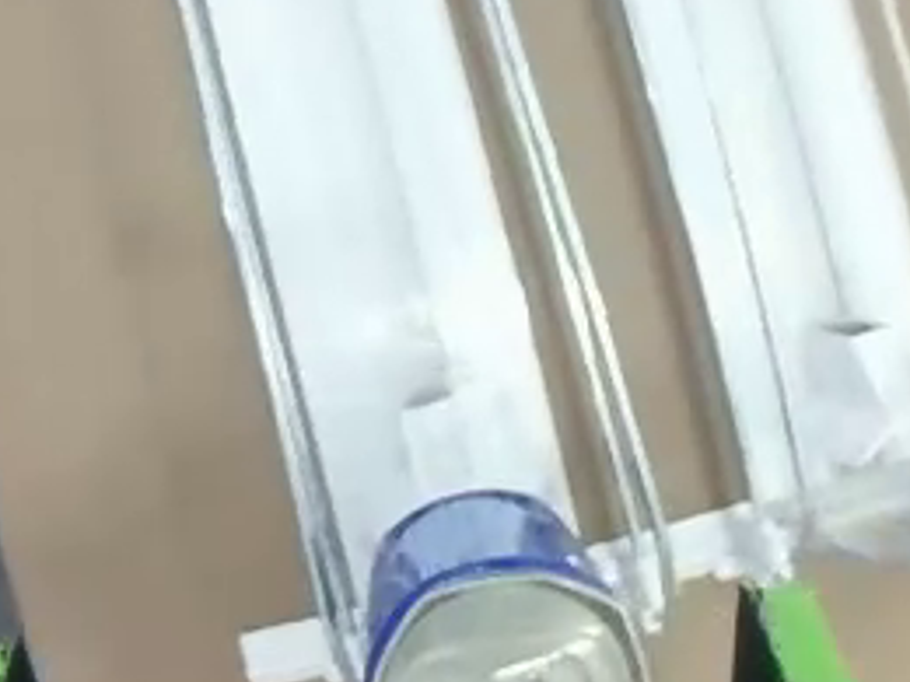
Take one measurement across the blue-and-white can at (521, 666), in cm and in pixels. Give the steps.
Real size ~ 5.0 cm
Edges: (362, 666), (645, 666)
Size in pixels = 645 - 362 = 283 px
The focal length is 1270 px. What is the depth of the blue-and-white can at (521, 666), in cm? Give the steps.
Depth = focal length * real size / size in pixels = 1270 * 5.0 / 283 = 22.4 cm
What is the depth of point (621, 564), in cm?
34.4
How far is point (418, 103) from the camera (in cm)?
34.9
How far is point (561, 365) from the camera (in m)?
0.349
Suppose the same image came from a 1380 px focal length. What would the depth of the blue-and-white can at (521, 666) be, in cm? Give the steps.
Depth = focal length * real size / size in pixels = 1380 * 5.0 / 283 = 24.4 cm
